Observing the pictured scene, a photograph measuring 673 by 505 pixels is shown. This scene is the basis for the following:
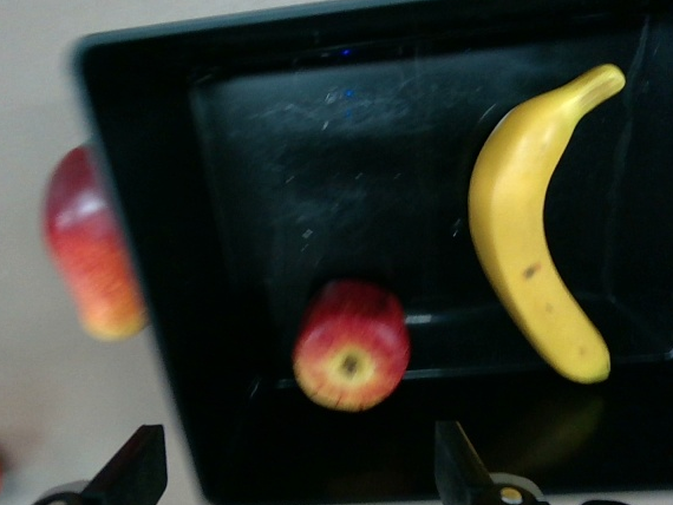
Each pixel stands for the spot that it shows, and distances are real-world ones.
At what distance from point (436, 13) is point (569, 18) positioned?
0.317 feet

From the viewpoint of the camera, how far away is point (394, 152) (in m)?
0.269

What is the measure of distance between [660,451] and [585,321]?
0.260ft

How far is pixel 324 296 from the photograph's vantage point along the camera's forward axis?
0.284 metres

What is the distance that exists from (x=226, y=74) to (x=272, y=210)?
8.2 centimetres

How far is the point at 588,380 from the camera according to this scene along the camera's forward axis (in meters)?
0.300

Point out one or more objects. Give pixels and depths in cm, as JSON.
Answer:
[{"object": "apple", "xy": [352, 345], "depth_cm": 25.2}, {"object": "banana", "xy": [534, 225], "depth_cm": 24.9}, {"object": "box", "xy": [152, 302], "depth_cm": 21.1}]

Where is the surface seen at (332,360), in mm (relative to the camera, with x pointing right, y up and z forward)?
(-2, -60, 254)

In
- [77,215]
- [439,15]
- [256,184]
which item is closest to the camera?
[439,15]

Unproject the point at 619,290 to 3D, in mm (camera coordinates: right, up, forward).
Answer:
(184, -25, 297)

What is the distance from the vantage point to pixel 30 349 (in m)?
0.335

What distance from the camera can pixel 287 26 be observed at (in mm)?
176

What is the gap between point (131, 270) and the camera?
0.202 metres

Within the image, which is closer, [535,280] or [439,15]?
[439,15]

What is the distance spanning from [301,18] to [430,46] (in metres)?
0.108

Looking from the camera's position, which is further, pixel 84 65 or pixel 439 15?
pixel 439 15

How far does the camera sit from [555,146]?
23.4cm

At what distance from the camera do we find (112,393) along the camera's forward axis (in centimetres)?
34.7
